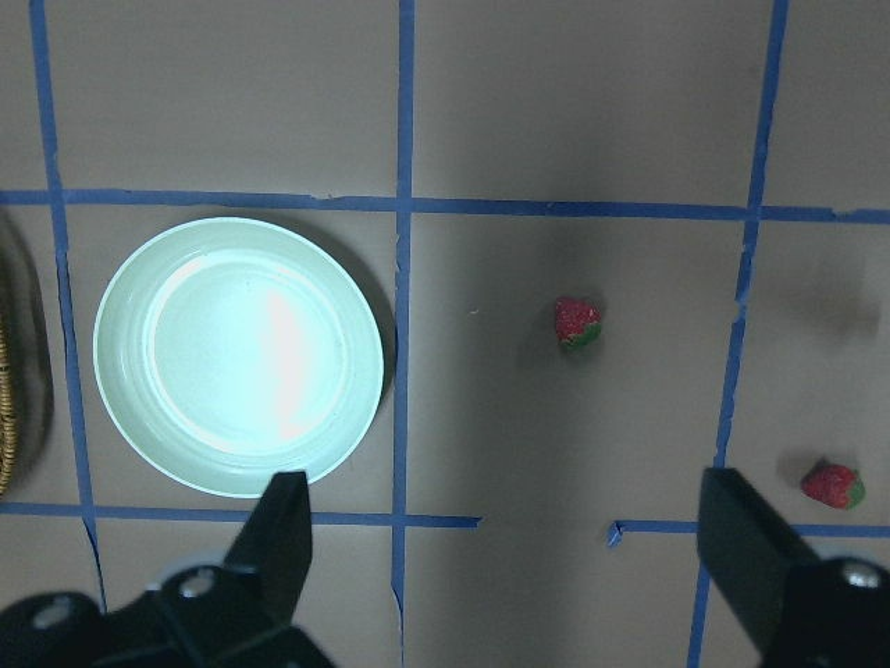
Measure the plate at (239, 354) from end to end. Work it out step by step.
True span ≈ 19.9 cm
Opposite edges: (93, 356), (381, 356)
Span in pixels = 381 - 93 = 288 px
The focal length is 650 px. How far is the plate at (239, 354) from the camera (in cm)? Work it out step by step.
Depth = focal length · true span / span in pixels = 650 · 19.9 / 288 = 44.9 cm
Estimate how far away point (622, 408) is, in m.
0.474
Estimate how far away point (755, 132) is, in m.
0.431
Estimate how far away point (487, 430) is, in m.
0.478
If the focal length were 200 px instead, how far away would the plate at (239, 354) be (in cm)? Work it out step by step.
Depth = focal length · true span / span in pixels = 200 · 19.9 / 288 = 13.8 cm
